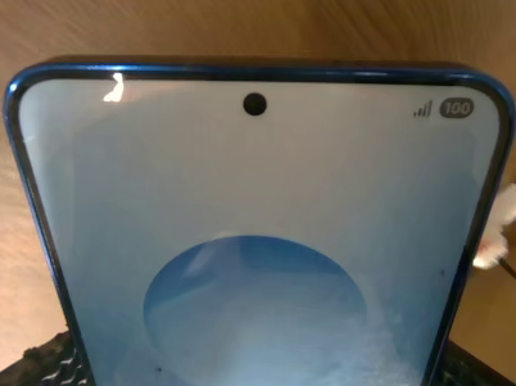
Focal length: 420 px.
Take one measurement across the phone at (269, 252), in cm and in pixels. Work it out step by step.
Actual size ≈ 7.6 cm
Edge pixels: (44, 248), (471, 256)
Size in the image = √((471 − 44)² + (256 − 248)²) = 427 px
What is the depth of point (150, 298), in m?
0.079
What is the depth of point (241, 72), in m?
0.059
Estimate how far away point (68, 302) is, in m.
0.080
